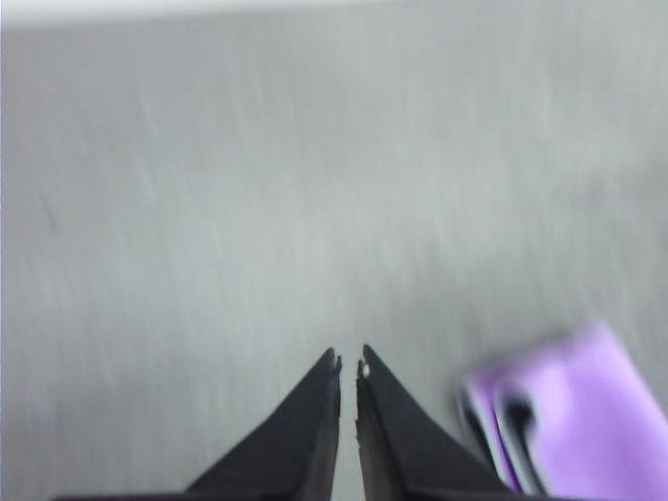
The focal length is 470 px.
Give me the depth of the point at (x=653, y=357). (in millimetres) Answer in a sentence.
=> The point at (x=653, y=357) appears at a camera distance of 392 mm.
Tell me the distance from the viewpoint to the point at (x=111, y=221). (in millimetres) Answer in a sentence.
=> The estimated depth of the point at (x=111, y=221) from the camera is 398 mm.
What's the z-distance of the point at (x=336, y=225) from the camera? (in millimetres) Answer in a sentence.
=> Seen from the camera, the point at (x=336, y=225) lies at a depth of 430 mm.
